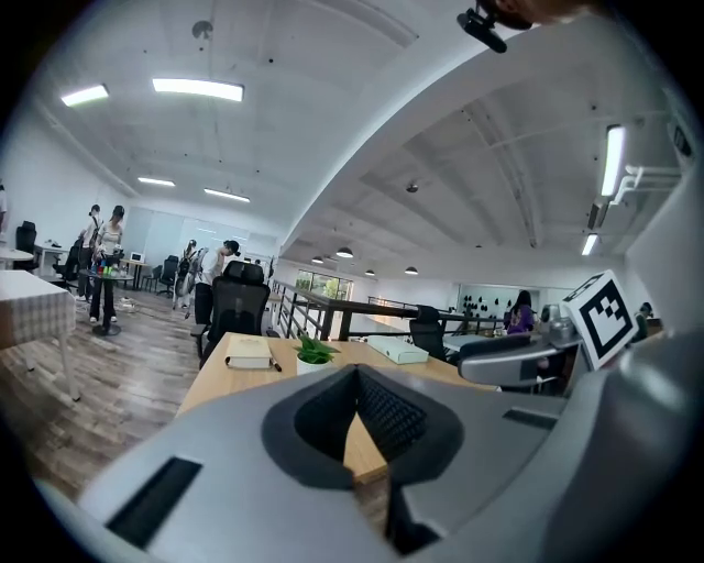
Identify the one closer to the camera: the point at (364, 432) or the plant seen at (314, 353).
Going with the point at (364, 432).
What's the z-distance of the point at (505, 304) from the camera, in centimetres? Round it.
About 457 cm.
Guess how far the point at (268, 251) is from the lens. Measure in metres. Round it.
It's about 4.97 m away.
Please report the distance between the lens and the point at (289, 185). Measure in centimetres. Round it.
Around 387 cm.
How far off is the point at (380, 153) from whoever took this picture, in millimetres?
1047 mm, roughly.
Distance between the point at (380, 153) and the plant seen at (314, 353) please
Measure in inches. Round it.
roughly 53 in
